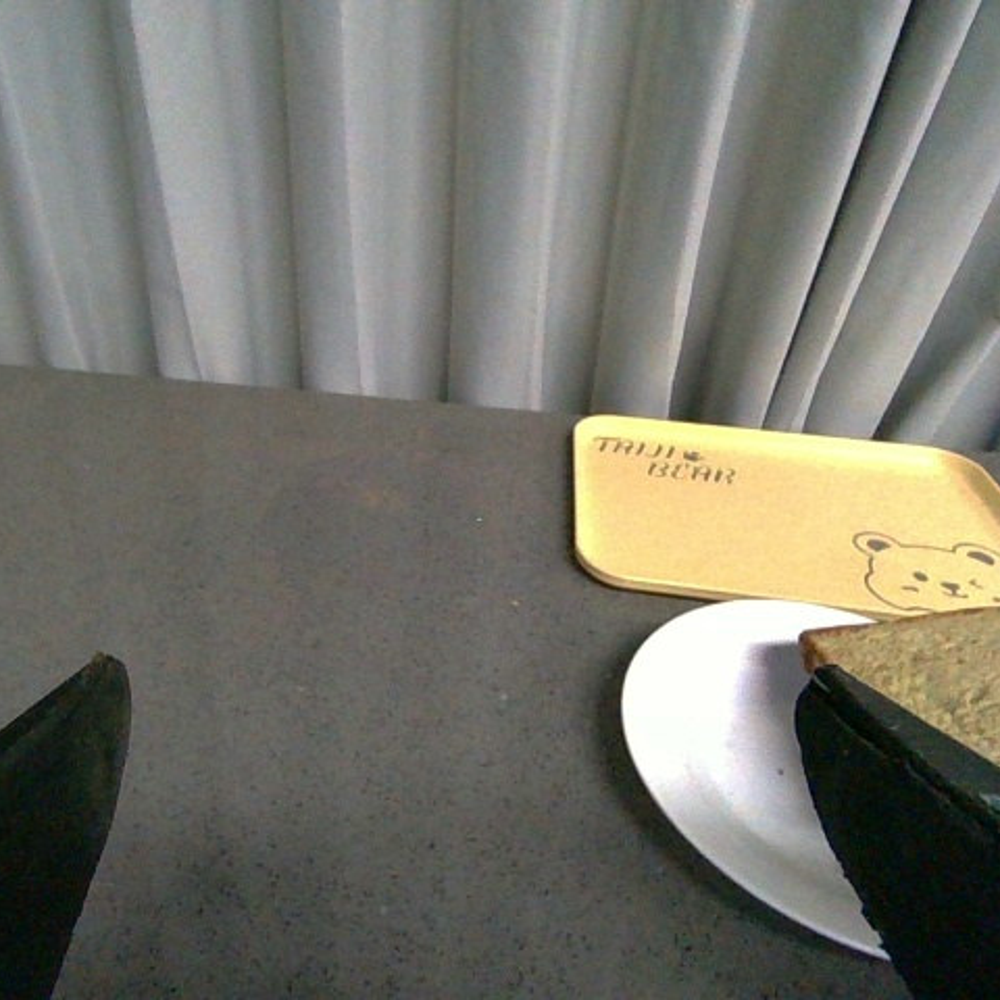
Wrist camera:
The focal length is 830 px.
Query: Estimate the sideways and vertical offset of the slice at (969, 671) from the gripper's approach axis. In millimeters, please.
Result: right by 247mm / down by 170mm
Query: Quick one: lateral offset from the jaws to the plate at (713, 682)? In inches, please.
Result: right by 6.3in
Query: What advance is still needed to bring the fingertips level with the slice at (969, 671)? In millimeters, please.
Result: 197mm
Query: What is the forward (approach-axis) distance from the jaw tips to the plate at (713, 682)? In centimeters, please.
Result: 24.5cm
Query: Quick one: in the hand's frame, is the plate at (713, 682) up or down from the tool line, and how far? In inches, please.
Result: down by 8.6in
